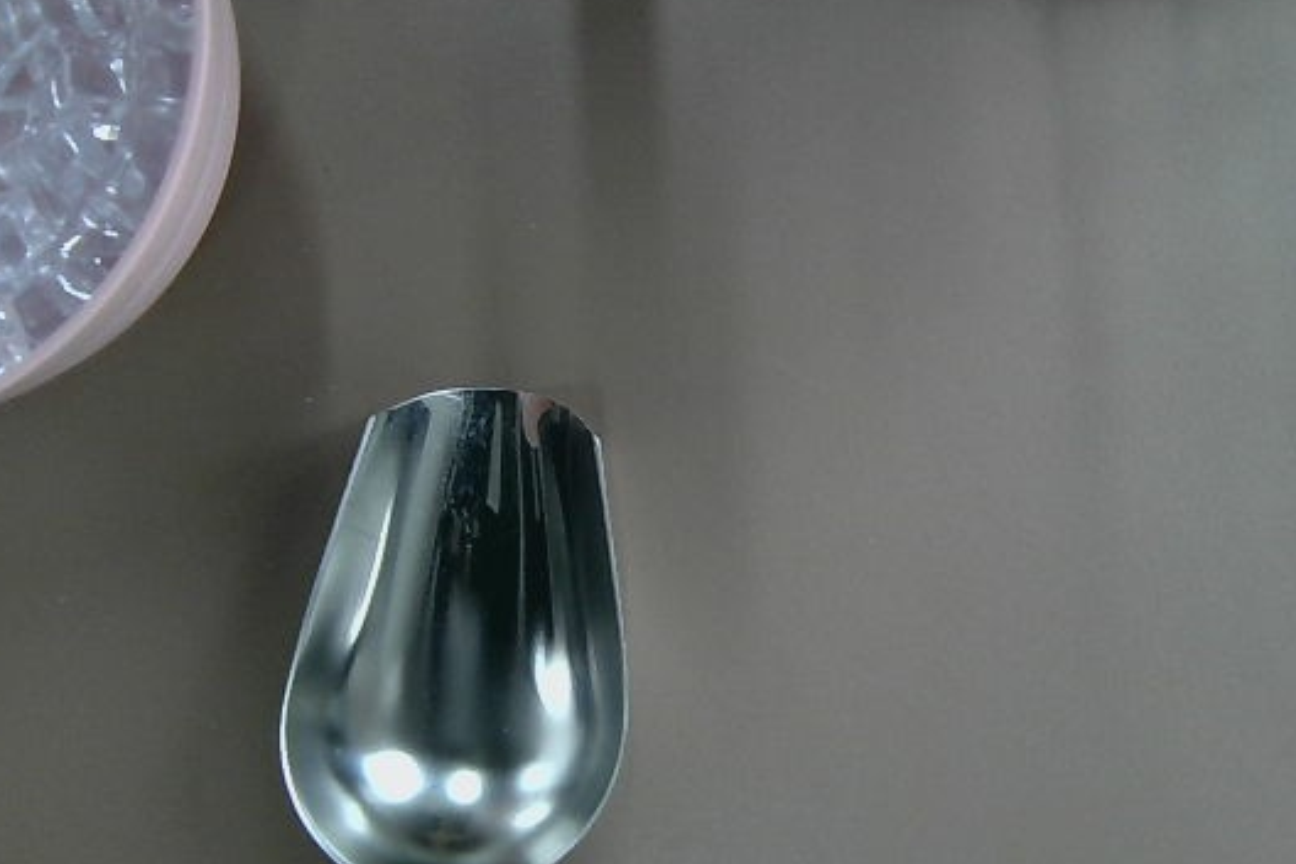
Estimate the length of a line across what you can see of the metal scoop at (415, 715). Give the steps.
True span ~ 10.0 cm
Edges: (281, 715), (627, 715)
Span in pixels = 627 - 281 = 346 px
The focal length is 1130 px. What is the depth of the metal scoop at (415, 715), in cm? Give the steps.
Distance from the camera = focal length * true span / span in pixels = 1130 * 10.0 / 346 = 32.7 cm
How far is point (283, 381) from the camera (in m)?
0.364
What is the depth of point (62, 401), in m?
0.362
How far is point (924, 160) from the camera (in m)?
0.372
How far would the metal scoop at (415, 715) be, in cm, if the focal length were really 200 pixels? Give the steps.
Distance from the camera = focal length * true span / span in pixels = 200 * 10.0 / 346 = 5.8 cm
